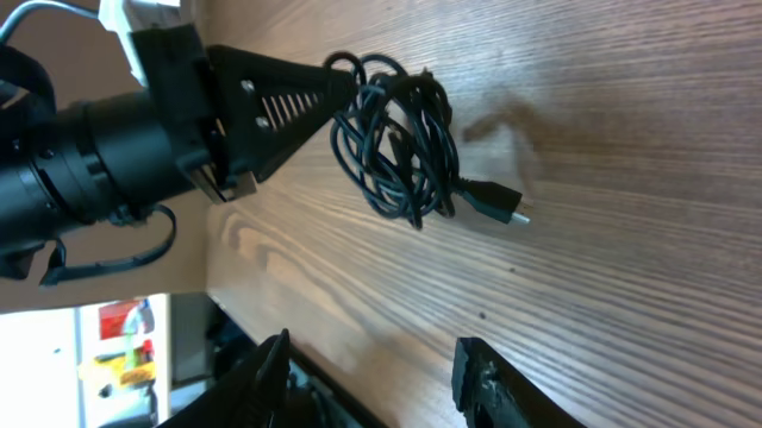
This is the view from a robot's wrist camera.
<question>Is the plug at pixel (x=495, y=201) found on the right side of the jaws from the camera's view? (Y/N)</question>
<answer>Y</answer>
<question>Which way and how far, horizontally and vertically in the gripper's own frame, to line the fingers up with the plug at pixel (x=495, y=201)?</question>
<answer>Shift 0.075 metres to the right and 0.025 metres down.</answer>
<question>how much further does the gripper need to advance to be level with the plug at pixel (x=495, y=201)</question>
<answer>Around 0.156 metres to go.</answer>
